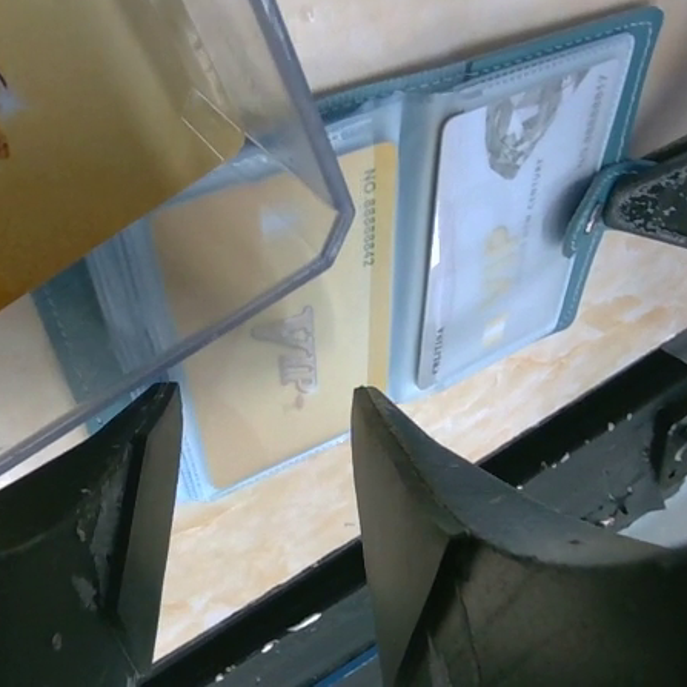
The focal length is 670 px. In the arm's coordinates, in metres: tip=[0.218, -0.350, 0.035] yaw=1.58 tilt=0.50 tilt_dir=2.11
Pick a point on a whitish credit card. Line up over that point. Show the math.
Whitish credit card: at (524, 145)
Where the gripper would land: (238, 370)
Offset right in the image ~ 0.075 m
Offset up in the image ~ 0.044 m
Image right, in the arm's axes = (cos(yaw), sin(yaw)) = (cos(1.58), sin(1.58)) = (-0.009, 1.000)
Image up, in the arm's axes = (-sin(yaw), cos(yaw)) = (-1.000, -0.009)
Move = offset right * image right + offset up * image up = 0.075 * (-0.009, 1.000) + 0.044 * (-1.000, -0.009) = (-0.045, 0.075) m
Goal = tip + move = (0.218, -0.350) + (-0.045, 0.075) = (0.173, -0.275) m
Length of the move = sqrt((-0.045)**2 + 0.075**2) = 0.087 m
Lined up already (within 0.02 m)? 0.087 >= 0.02, so no
